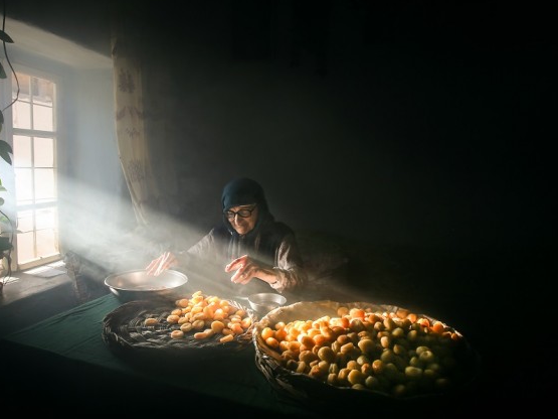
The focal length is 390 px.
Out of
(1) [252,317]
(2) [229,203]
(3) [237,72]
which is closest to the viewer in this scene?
(1) [252,317]

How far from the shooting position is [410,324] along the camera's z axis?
152 cm

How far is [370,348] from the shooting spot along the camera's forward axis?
4.33ft

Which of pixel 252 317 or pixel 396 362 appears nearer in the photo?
pixel 396 362

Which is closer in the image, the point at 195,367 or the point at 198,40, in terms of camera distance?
the point at 195,367

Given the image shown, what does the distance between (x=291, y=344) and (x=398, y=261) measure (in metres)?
2.10

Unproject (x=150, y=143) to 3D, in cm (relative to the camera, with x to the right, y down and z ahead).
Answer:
(-124, -63, 369)

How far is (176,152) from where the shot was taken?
4065mm

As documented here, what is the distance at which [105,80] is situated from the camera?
3.63 m

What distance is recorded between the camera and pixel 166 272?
2.25m

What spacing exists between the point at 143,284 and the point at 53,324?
545mm

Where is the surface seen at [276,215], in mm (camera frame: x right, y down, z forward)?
(-22, 55, 3869)

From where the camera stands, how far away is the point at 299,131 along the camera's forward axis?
3787 mm

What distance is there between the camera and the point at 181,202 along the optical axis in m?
4.00

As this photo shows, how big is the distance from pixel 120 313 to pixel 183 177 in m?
2.49

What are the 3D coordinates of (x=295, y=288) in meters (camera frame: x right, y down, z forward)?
(0.09, 0.46, 2.26)

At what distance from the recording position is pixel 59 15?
9.41 ft

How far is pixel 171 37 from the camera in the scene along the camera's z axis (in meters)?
3.96

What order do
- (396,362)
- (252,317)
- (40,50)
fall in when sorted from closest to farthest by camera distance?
(396,362), (252,317), (40,50)

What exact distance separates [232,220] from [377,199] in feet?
5.07

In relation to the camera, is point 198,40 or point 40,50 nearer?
point 40,50

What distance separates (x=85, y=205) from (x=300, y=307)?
2.88 m

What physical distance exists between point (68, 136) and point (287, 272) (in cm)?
272
